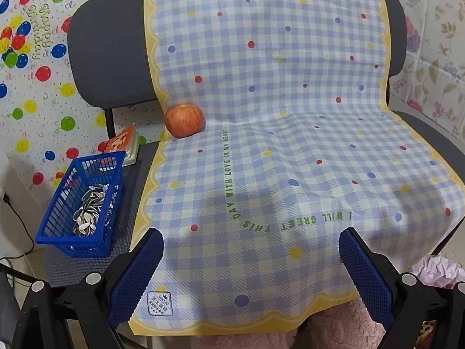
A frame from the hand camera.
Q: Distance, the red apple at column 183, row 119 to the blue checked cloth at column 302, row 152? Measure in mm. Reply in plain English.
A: The Euclidean distance from the red apple at column 183, row 119 to the blue checked cloth at column 302, row 152 measures 235 mm.
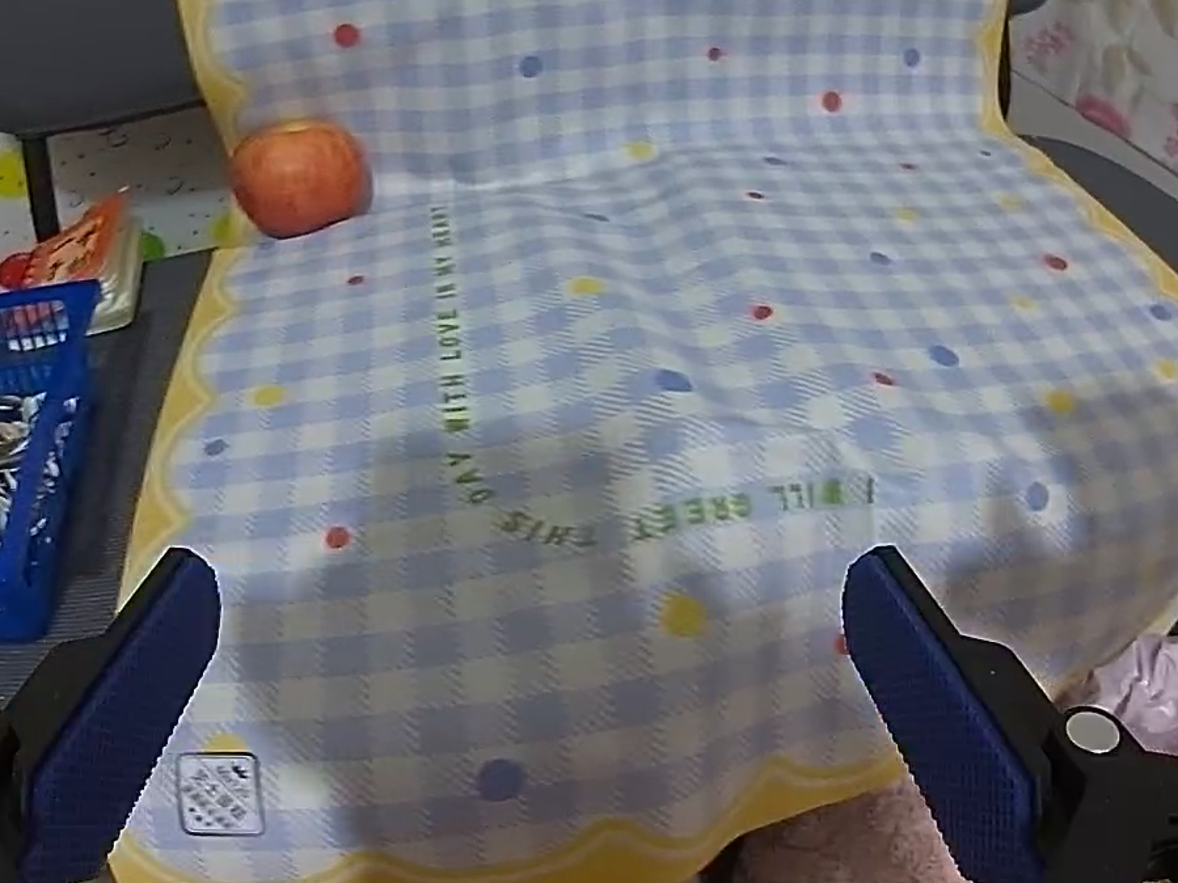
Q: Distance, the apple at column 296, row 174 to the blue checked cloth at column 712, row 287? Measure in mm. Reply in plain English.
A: The Euclidean distance from the apple at column 296, row 174 to the blue checked cloth at column 712, row 287 measures 239 mm.
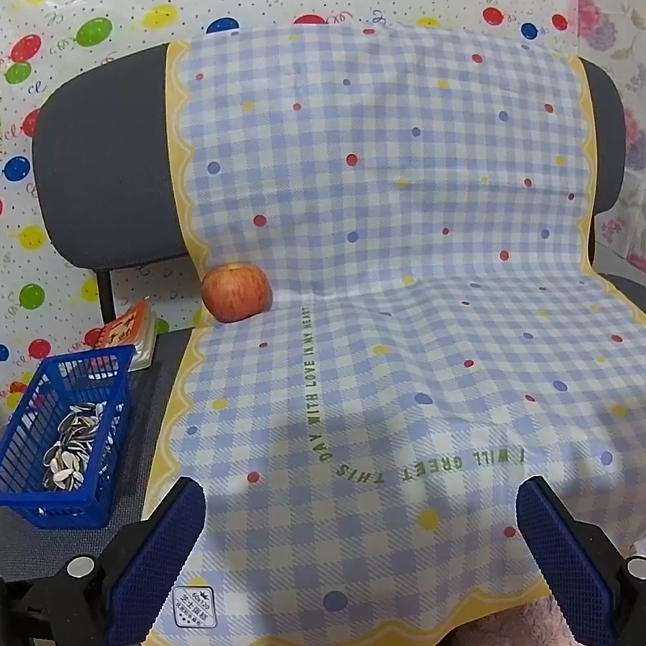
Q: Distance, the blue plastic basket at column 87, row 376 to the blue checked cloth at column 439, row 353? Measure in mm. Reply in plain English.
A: The Euclidean distance from the blue plastic basket at column 87, row 376 to the blue checked cloth at column 439, row 353 measures 341 mm.
